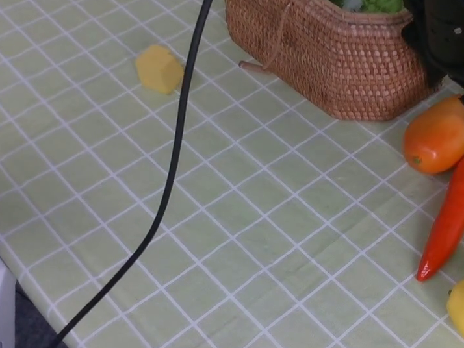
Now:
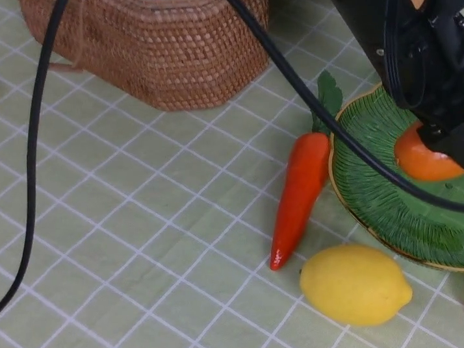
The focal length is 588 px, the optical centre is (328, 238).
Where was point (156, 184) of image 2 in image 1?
[320, 186]
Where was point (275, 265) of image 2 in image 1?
[421, 277]
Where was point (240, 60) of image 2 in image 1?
[415, 81]
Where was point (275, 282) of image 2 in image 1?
[420, 297]
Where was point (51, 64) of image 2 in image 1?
[243, 63]
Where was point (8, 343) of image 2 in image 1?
[174, 307]
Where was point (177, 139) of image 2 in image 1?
[345, 146]
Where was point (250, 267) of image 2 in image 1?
[397, 279]
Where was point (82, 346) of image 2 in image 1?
[237, 323]
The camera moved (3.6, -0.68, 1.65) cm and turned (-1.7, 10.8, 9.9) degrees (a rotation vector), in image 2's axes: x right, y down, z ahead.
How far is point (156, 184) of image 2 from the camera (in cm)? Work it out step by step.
In image 1: (320, 186)
Lens distortion: small
With the camera's turn undone = (320, 186) rotated by (1.7, -10.8, -9.9) degrees = (197, 179)
Shift in x = 197 - 156 = 41 px
Pixels from centre = 197 - 328 = -131 px
Depth = (focal length * move right - pixels from centre * move ahead) / shift = (588 * 3.6 - (-131) * 1.65) / 41 = (2116.8 - (-216.15)) / 41 = 2332.95 / 41 = 56.9 cm
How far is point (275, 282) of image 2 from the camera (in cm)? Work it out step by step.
In image 1: (420, 297)
Lens distortion: small
With the camera's turn undone = (420, 297) rotated by (1.7, -10.8, -9.9) degrees = (316, 272)
Shift in x = 316 - 275 = 41 px
Pixels from centre = 316 - 328 = -12 px
Depth = (focal length * move right - pixels from centre * move ahead) / shift = (588 * 3.6 - (-12) * 1.65) / 41 = (2116.8 - (-19.8)) / 41 = 2136.6 / 41 = 52.1 cm
